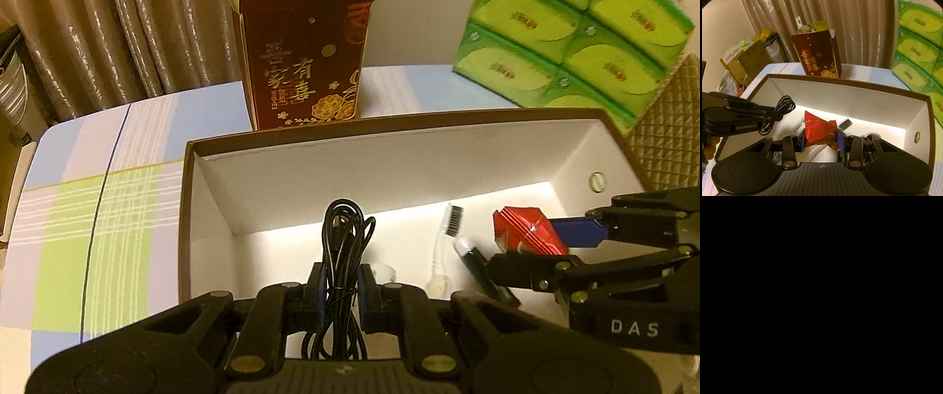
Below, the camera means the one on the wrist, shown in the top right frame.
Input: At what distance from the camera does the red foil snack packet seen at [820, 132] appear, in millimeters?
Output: 113
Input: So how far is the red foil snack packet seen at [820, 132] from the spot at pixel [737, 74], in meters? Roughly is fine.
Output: 1.19
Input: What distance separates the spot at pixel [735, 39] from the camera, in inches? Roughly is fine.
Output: 41
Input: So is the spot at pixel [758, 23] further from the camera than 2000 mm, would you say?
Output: No.
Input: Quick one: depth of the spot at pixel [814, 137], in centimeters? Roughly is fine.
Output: 11
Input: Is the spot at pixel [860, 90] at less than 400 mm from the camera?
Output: Yes.
